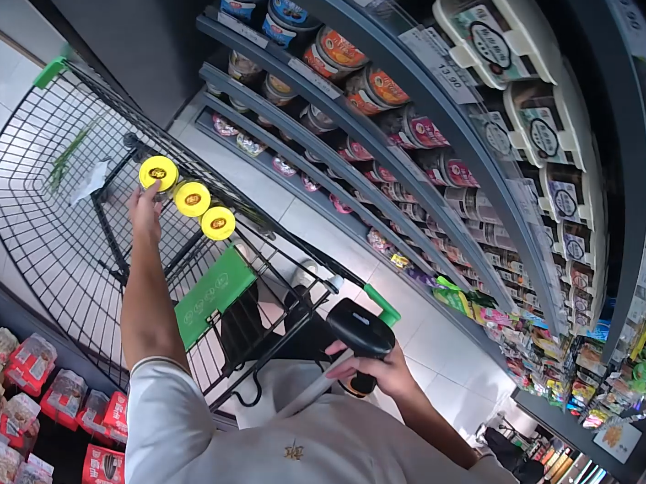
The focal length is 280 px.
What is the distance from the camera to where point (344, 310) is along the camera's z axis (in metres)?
0.383

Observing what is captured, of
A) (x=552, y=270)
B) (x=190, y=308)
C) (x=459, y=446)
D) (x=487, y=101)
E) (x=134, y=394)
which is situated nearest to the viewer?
(x=134, y=394)

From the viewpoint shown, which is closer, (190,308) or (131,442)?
(131,442)

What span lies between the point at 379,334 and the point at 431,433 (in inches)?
7.99

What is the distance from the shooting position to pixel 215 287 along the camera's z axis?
0.608 metres

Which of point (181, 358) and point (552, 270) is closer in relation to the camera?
point (181, 358)

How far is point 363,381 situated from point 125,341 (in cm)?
36.5

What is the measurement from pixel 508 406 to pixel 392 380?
510.3 centimetres

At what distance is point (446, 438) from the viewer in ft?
1.098

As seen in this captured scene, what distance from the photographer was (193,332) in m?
0.554

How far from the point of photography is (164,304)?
1.161ft

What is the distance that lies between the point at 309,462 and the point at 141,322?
0.268m

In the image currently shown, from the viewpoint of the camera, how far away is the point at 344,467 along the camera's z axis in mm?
198

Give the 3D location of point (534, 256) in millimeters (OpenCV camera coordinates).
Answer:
(404, 18, 420)

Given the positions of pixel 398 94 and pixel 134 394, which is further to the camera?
pixel 398 94

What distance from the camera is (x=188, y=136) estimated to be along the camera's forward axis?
1.088 metres

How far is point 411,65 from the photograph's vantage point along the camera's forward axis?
0.792 feet

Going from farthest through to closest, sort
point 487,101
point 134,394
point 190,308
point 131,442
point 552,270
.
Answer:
point 190,308 → point 552,270 → point 487,101 → point 134,394 → point 131,442

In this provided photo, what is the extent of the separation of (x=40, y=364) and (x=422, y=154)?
1.580 meters

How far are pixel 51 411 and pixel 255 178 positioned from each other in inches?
56.67

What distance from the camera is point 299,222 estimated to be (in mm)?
1343

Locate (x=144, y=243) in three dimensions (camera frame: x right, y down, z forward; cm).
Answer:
(-31.4, -0.2, 42.7)

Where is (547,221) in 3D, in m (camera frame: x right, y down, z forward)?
(0.341, -0.038, 0.323)
